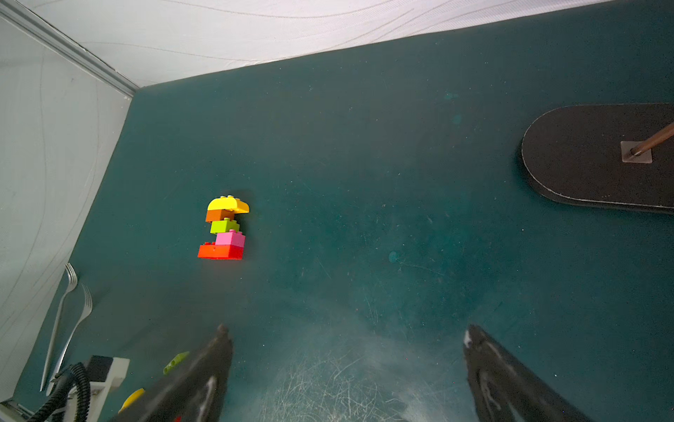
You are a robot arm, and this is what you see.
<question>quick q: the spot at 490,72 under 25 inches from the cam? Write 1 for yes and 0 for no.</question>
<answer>1</answer>
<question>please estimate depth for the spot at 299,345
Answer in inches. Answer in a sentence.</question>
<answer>The distance between the lens and the spot at 299,345 is 13.4 inches.</answer>
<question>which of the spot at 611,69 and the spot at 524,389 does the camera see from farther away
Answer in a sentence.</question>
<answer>Between the spot at 611,69 and the spot at 524,389, the object deeper in the scene is the spot at 611,69.</answer>
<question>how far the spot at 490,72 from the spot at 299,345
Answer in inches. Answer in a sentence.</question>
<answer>As the crow flies, the spot at 490,72 to the spot at 299,345 is 19.2 inches.</answer>
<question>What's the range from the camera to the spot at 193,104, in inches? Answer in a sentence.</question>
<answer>The spot at 193,104 lies at roughly 23.0 inches from the camera.</answer>
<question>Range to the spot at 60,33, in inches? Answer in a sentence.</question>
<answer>The depth at the spot at 60,33 is 21.3 inches.</answer>
